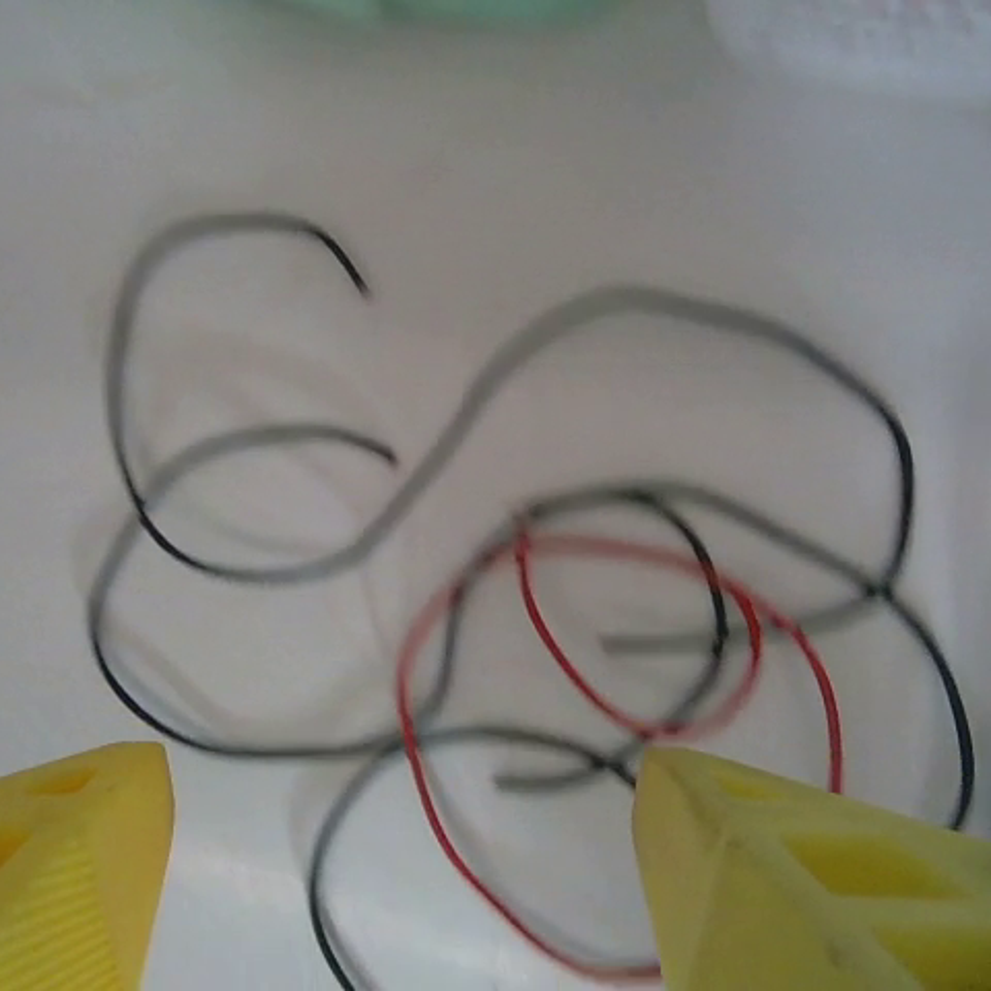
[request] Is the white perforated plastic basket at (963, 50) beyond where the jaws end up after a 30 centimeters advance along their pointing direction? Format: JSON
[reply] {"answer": false}
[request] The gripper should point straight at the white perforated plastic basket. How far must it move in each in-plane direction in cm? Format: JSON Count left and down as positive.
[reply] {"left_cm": -16.2, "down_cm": -8.3}
